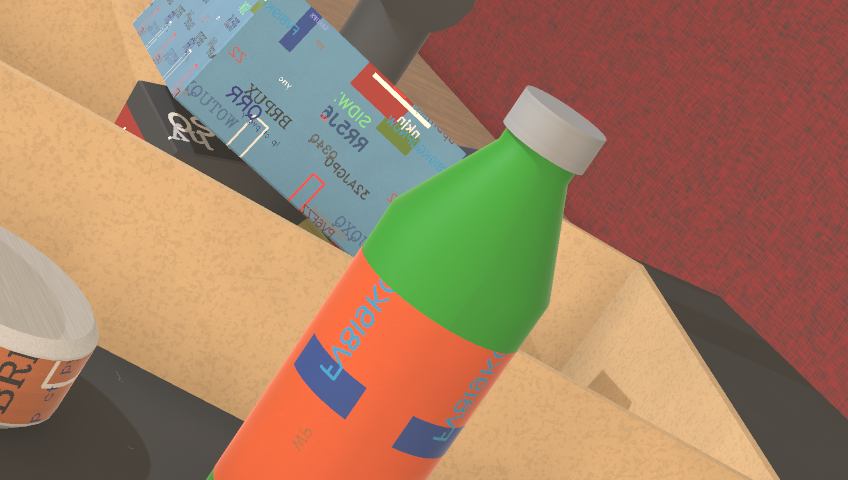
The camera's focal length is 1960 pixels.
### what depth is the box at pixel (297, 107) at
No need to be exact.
29 inches.

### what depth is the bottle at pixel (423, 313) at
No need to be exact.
24 inches.

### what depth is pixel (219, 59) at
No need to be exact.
28 inches.

